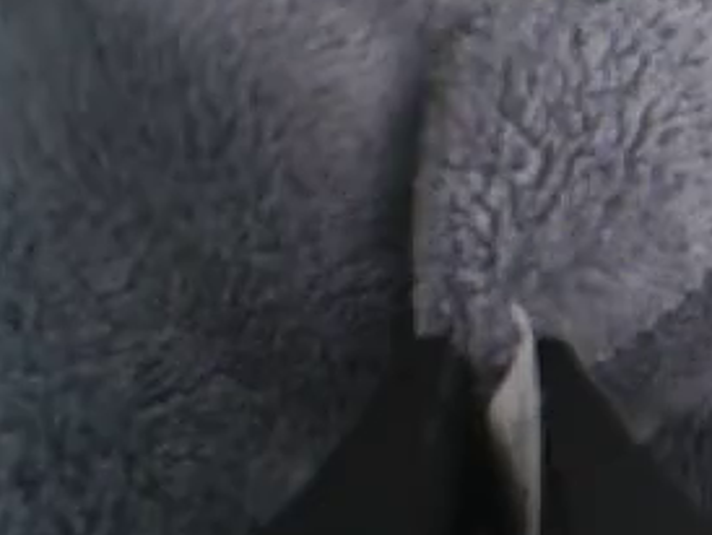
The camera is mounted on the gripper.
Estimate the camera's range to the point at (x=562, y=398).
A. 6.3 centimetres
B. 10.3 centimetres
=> B. 10.3 centimetres
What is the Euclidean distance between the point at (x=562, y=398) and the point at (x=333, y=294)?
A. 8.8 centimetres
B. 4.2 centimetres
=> B. 4.2 centimetres
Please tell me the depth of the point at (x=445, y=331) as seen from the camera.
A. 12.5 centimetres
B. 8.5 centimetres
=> A. 12.5 centimetres
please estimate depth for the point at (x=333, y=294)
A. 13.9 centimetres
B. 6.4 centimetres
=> A. 13.9 centimetres
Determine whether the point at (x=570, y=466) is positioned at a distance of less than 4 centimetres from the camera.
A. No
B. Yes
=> A. No
